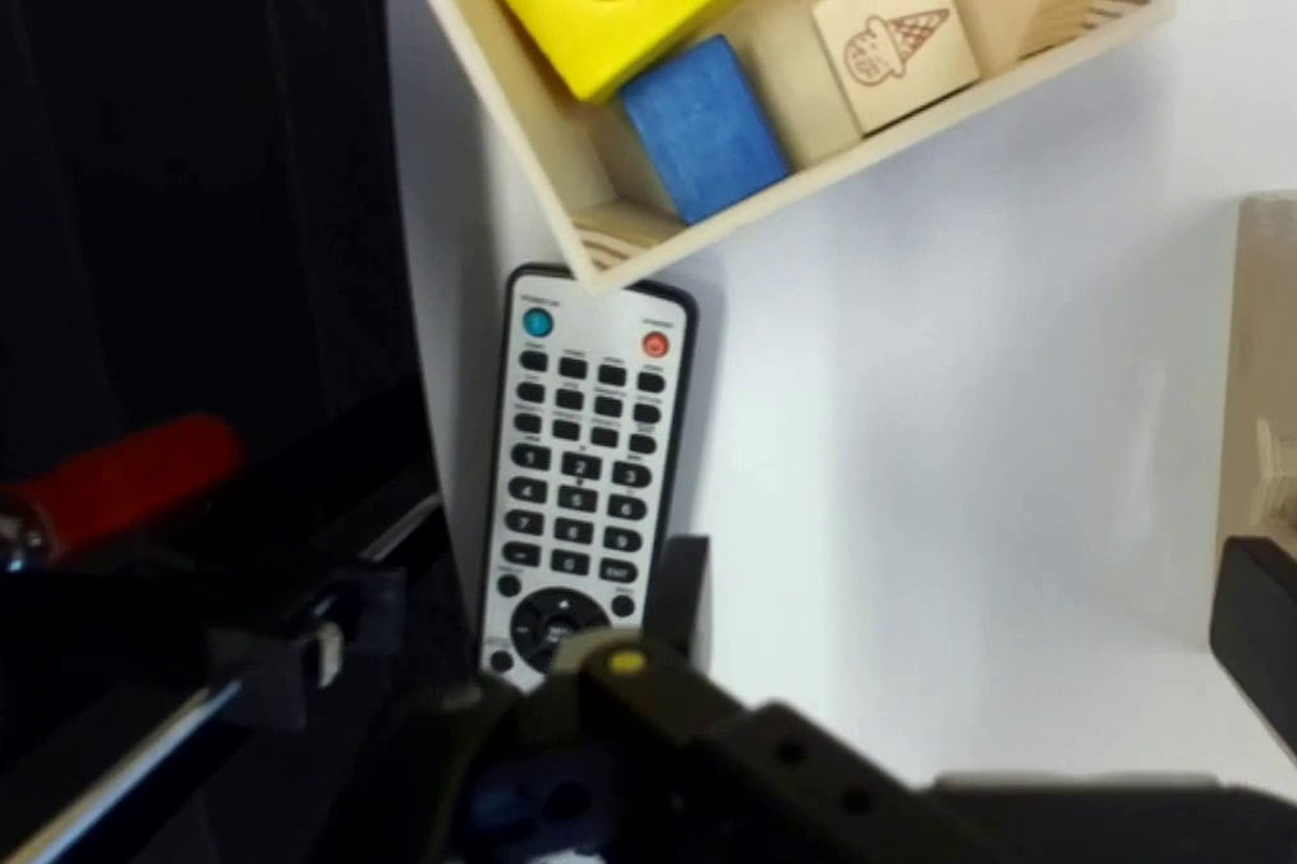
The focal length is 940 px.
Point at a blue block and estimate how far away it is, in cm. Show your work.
Position in the image: (703, 128)
Endpoints: (648, 159), (758, 102)
Span in pixels = sqrt((758 - 648)^2 + (159 - 102)^2) = 124 px
True span: about 3.1 cm
Distance = focal length * true span / span in pixels = 940 * 3.1 / 124 = 23.5 cm
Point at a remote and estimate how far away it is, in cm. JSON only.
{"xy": [585, 474], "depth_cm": 25.7}
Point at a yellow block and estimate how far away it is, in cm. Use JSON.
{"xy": [611, 40], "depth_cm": 21.7}
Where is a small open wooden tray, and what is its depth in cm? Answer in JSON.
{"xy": [879, 143], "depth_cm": 19.5}
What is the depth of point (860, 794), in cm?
8.6
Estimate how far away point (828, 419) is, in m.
0.27
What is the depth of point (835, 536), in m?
0.28
